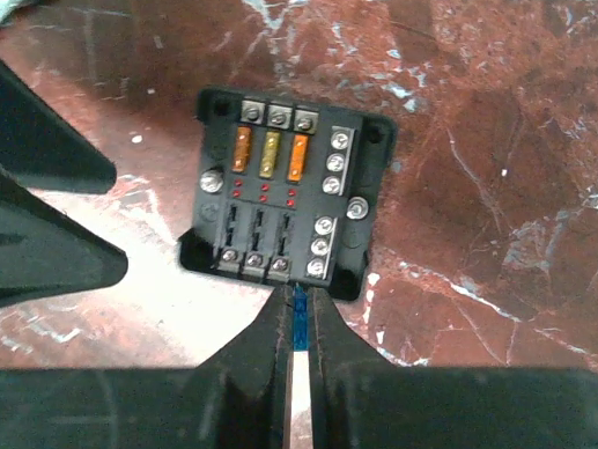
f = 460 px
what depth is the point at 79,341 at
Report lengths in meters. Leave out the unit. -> 0.252
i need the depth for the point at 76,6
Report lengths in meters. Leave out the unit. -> 0.223
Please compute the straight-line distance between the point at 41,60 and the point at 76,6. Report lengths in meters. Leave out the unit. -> 0.032
